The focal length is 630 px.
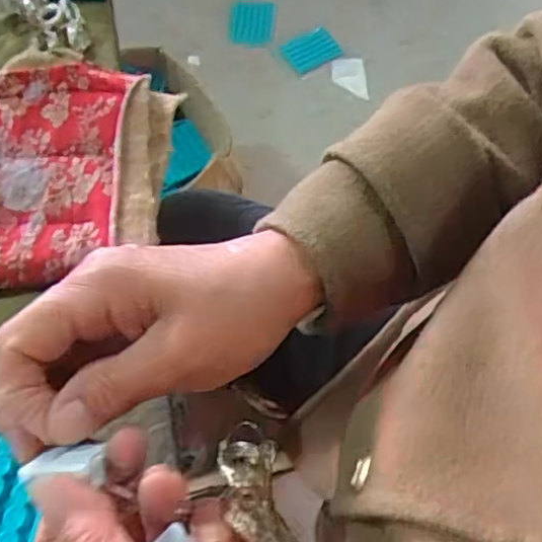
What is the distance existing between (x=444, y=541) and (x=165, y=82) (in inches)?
36.97

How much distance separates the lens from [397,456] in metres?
0.224

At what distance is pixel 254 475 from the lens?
0.840ft

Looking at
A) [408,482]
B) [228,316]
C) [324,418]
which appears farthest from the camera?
[324,418]

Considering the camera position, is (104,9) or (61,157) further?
(104,9)

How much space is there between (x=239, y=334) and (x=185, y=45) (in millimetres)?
1344

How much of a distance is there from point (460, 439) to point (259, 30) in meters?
1.404

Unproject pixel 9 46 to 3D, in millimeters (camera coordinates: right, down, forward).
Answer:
(-198, -170, 481)

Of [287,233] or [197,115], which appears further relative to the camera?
[197,115]

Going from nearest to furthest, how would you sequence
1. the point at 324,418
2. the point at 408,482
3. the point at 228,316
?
the point at 408,482 < the point at 228,316 < the point at 324,418

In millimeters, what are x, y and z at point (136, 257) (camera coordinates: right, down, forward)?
(-51, -5, 242)

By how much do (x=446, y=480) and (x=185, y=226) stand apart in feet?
1.113

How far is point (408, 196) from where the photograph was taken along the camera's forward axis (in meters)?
0.271

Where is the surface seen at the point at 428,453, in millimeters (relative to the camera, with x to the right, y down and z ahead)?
(55, 64, 219)

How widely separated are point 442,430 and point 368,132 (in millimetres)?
134

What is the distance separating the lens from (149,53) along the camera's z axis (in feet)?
3.246

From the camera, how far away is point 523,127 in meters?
0.292

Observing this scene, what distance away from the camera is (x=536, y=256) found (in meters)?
0.210

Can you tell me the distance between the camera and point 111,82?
0.440 m

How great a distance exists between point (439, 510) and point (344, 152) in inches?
6.00

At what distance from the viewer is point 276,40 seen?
1.538m

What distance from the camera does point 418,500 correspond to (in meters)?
0.209

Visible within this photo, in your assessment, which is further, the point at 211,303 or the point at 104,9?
the point at 104,9
